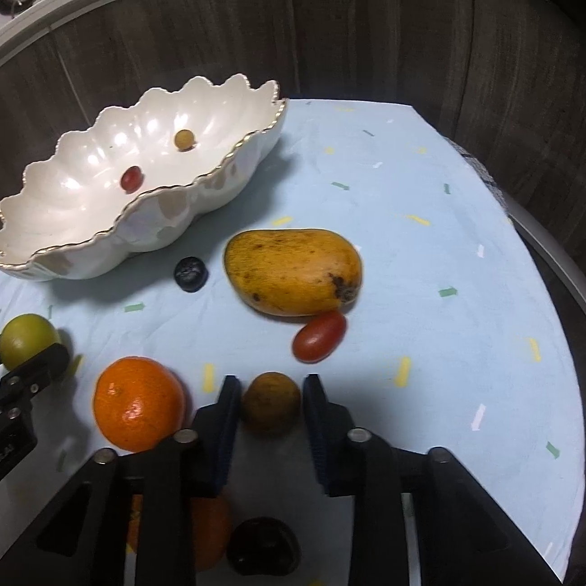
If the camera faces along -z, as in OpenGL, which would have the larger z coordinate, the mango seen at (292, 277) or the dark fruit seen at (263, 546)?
The dark fruit.

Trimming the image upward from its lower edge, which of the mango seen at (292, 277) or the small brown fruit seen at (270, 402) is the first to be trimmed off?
The small brown fruit.

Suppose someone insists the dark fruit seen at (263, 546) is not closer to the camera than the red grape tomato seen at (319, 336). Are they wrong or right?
Wrong.

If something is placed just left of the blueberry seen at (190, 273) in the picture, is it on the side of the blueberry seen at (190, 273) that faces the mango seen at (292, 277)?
No.

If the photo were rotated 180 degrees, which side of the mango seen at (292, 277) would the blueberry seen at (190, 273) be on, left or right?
Right.

